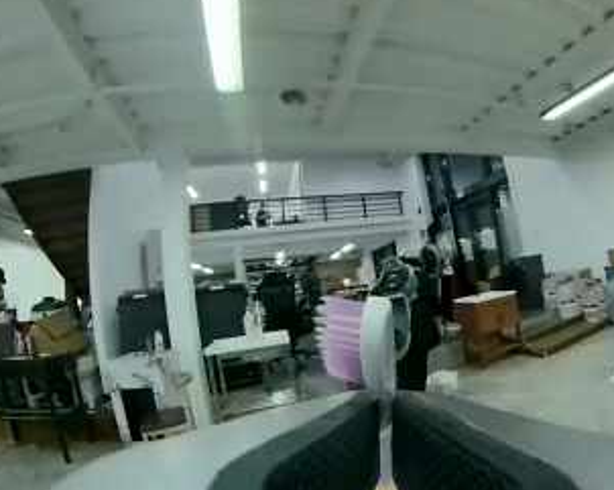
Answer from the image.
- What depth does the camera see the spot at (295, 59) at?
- ~2.20 m
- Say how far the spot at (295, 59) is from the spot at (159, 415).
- ~2.80 m
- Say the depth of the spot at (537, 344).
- ~2.69 m
